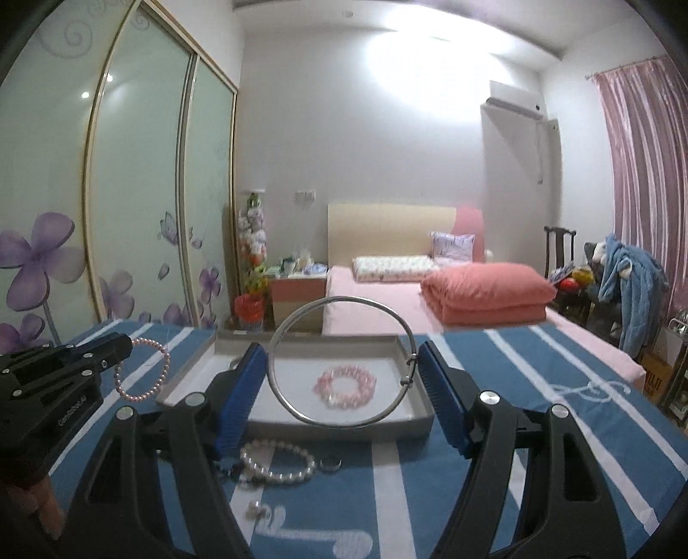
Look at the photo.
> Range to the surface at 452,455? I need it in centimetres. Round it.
Roughly 22 cm.
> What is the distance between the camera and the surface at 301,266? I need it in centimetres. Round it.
Approximately 220 cm.
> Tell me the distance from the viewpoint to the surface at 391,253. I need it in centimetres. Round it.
Somewhere near 229 cm.
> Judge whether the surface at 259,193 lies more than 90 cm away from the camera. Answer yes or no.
Yes
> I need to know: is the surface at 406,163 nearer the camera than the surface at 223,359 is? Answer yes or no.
No
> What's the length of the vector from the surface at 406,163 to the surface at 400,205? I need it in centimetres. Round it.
It comes to 41 cm.
